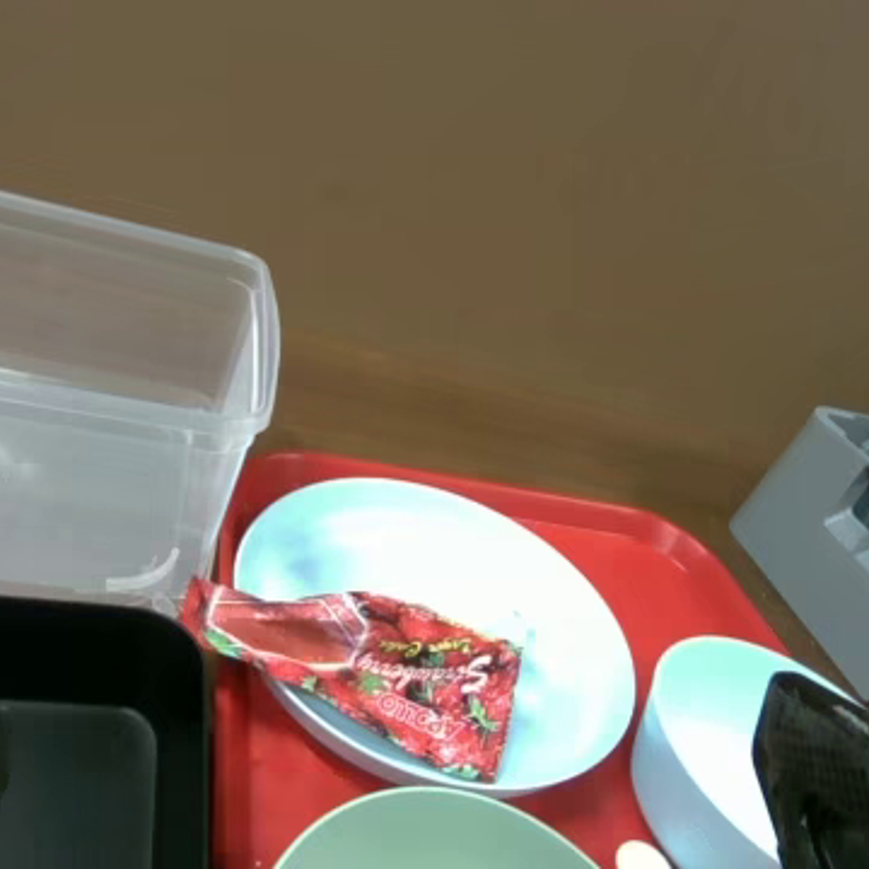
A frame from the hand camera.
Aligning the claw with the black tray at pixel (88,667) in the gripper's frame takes 103 mm to the left and 122 mm down.
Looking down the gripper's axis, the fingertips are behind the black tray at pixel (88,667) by 141 mm.
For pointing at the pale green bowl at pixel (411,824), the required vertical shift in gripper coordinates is down.
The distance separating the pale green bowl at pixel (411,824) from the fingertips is 167 mm.
